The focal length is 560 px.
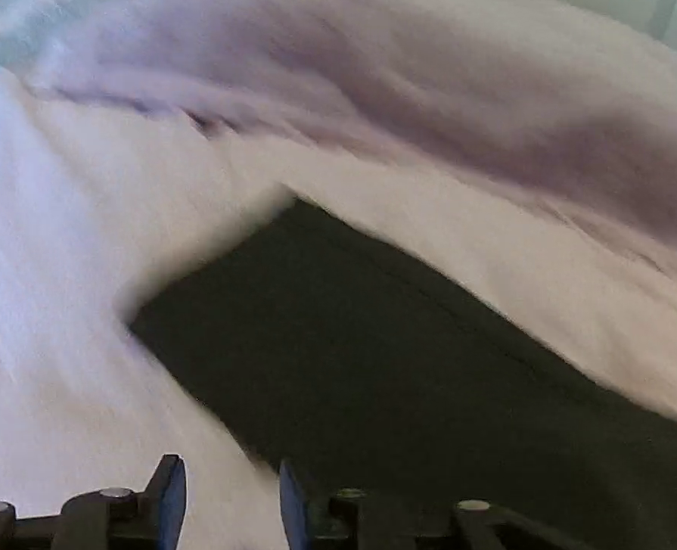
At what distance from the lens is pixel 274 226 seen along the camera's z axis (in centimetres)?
31.0

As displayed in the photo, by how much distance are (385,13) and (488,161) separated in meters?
0.125

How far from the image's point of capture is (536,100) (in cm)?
37.5

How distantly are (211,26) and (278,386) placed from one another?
0.252 metres

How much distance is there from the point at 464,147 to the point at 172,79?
200mm

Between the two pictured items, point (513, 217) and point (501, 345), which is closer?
point (501, 345)

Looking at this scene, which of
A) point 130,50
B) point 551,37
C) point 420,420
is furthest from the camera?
point 551,37

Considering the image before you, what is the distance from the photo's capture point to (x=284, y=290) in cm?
28.0

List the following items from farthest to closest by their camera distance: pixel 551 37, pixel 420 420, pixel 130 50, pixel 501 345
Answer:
pixel 551 37
pixel 130 50
pixel 501 345
pixel 420 420

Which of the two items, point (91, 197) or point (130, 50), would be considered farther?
point (130, 50)

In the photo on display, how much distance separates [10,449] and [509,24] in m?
0.448

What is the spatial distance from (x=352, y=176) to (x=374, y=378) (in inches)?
5.77

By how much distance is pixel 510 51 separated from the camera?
38.5 cm

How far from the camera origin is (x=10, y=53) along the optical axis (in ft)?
1.214

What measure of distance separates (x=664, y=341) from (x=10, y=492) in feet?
1.256

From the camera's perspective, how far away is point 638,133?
38.3cm

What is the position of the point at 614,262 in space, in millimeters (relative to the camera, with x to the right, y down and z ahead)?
(201, -14, 377)

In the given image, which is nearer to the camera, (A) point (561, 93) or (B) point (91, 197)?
(B) point (91, 197)

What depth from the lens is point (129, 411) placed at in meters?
0.220

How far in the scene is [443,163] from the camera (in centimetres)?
37.9

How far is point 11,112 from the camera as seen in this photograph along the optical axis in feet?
1.070

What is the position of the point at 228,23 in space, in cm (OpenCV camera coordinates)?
(-6.8, -17.3, 35.5)

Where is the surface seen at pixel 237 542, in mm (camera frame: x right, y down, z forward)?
(-36, 100, 193)
